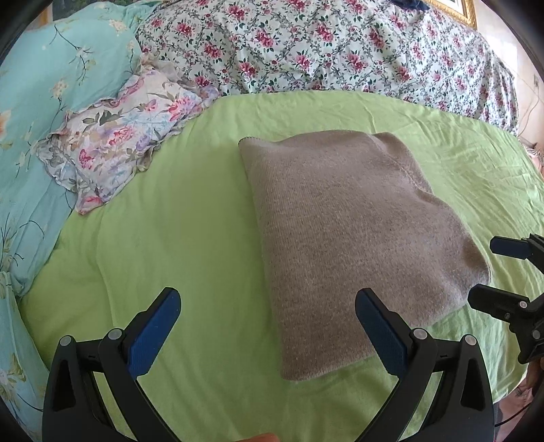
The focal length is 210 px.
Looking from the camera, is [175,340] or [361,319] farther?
[175,340]

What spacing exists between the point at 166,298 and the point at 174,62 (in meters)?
0.629

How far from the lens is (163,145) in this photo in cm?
39.7

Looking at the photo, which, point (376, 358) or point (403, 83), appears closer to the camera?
point (376, 358)

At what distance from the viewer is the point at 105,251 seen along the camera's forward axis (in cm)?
24.5

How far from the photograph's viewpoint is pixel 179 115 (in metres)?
0.419

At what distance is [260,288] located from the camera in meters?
0.197

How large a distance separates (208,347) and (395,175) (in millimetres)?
270

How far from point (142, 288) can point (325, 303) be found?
0.654 feet

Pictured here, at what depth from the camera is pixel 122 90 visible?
1.133 feet

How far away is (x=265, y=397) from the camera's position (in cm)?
13.3

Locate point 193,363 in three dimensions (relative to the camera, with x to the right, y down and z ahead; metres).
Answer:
(-0.068, 0.123, 0.154)

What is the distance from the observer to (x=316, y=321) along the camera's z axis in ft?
0.454

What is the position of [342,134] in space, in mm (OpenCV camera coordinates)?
(111, -141, 277)

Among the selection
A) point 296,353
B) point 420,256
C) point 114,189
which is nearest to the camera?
point 296,353

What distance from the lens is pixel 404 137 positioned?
34.9cm

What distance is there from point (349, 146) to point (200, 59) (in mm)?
482
